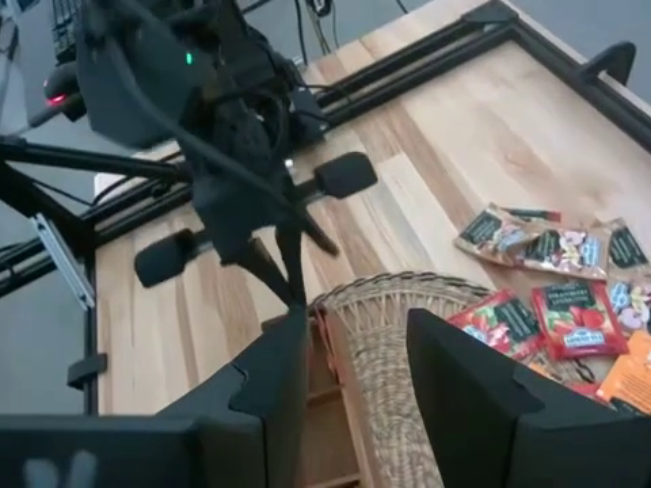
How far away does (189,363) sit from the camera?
0.538m

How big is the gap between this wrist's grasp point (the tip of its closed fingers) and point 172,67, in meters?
0.183

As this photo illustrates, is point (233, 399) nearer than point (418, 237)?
Yes

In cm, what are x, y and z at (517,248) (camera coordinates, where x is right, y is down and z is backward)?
(20.7, 0.5, -47.7)

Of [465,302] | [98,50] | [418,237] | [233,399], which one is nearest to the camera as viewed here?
[233,399]

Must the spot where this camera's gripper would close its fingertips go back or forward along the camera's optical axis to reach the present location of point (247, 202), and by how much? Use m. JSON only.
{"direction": "forward", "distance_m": 0.181}

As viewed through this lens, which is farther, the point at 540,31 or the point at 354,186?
the point at 540,31

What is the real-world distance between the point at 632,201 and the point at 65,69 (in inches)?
38.19

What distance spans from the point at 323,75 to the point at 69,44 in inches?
23.10

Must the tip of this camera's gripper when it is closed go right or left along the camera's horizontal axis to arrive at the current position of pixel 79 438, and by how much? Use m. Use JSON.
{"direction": "left", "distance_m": 0.028}

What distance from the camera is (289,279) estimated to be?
34.5 centimetres

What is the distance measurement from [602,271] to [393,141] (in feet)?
1.013

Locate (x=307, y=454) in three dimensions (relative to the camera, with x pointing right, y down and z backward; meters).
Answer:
(-0.018, 0.208, -0.430)

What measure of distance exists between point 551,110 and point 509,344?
0.321 meters

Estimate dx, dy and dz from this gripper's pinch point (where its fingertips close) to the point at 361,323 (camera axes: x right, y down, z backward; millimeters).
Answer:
(31, 69, -382)

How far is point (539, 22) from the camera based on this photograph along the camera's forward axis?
2.098 feet

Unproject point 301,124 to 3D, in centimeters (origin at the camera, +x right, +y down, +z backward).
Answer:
(-3.5, -17.7, -64.8)

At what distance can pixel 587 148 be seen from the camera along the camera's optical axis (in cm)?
52.2

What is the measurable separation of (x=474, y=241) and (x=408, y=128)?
211 mm

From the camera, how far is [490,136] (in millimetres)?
574

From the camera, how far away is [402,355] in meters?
0.460

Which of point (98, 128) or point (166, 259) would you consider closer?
point (98, 128)

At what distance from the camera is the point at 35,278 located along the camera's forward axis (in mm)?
705

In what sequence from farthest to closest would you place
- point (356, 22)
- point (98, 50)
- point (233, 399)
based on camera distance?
point (356, 22)
point (98, 50)
point (233, 399)

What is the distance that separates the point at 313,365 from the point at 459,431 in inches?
15.92

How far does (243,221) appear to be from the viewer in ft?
0.985

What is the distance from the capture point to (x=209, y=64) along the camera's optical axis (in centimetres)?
27.5
